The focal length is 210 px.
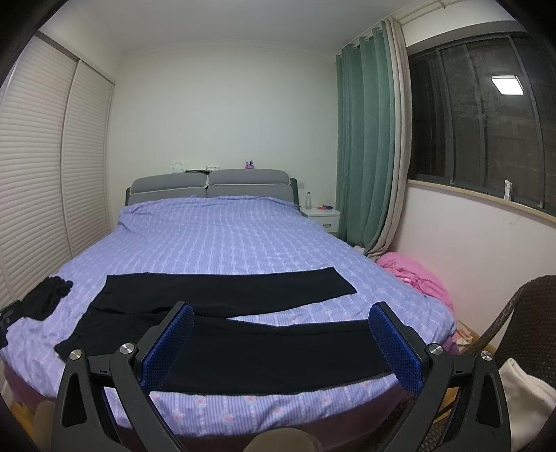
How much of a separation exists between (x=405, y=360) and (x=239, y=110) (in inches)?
106.33

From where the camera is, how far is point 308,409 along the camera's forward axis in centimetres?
32.5

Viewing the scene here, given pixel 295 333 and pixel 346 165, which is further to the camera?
pixel 346 165

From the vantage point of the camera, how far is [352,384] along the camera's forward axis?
0.37 metres

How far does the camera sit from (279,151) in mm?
2443

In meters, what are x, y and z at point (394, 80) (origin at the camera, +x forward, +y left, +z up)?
(1.285, -0.985, 1.373)

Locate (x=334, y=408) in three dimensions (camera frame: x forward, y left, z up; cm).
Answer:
(33.1, -11.1, -35.0)

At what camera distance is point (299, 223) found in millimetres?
1634

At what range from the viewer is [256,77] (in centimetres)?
209.1

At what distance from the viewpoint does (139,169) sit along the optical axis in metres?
2.12

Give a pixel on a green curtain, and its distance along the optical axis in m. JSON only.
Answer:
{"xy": [365, 139], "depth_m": 1.905}

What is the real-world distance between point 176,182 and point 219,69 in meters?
1.53

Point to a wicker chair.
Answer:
(521, 313)

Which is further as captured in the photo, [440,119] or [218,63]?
[218,63]

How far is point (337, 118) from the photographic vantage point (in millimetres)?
2447

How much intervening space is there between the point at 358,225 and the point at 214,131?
1960mm

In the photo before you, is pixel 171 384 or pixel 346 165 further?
pixel 346 165

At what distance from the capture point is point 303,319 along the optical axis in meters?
0.58

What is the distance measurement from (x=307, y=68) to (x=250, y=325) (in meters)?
2.98
